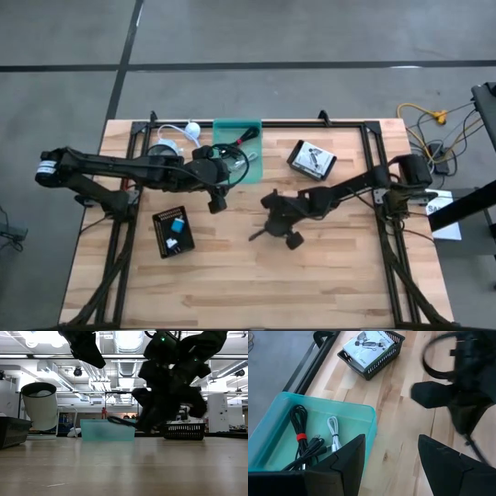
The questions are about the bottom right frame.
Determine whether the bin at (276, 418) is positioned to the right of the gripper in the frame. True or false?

False

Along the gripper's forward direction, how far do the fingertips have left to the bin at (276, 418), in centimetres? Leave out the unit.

23.3

